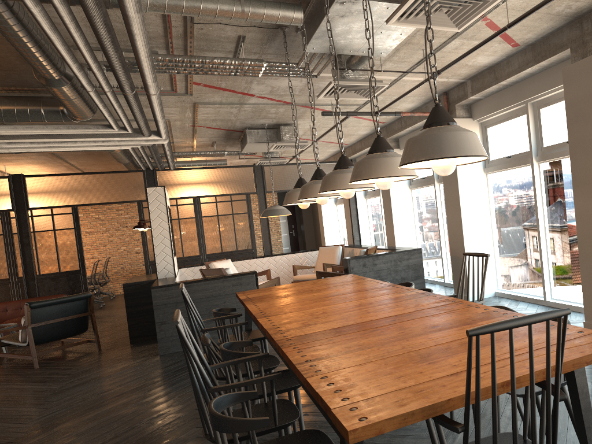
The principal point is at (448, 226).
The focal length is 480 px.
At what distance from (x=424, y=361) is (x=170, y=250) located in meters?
6.23

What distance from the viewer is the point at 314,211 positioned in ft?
54.5

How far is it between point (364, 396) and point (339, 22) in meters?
3.00

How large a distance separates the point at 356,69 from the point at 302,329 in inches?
109

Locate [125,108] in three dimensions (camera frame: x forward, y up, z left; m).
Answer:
(6.21, 1.53, 4.17)

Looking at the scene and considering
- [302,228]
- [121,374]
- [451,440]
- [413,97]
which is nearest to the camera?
[451,440]

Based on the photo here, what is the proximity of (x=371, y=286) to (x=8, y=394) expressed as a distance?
3940mm

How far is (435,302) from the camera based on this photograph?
10.1 feet

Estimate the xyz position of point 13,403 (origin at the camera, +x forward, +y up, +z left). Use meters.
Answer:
(4.47, -1.64, 4.04)

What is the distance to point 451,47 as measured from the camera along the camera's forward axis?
17.0ft

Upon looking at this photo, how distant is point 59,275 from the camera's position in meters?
9.40

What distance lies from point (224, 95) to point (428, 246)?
15.0ft

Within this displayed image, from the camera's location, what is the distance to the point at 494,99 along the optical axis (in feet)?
21.6

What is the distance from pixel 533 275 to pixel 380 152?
4495mm

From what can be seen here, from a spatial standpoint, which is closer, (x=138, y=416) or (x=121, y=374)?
(x=138, y=416)

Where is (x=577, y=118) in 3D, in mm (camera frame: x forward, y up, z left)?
(4769, 1071, -1273)

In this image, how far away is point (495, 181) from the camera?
710cm

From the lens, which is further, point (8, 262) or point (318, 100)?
point (8, 262)

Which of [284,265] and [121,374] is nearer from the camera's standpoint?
[121,374]

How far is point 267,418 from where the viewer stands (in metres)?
1.72

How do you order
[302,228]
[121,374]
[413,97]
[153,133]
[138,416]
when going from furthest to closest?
[302,228] > [413,97] > [153,133] > [121,374] > [138,416]

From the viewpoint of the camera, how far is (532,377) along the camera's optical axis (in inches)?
57.7

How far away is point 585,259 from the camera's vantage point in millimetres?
4878
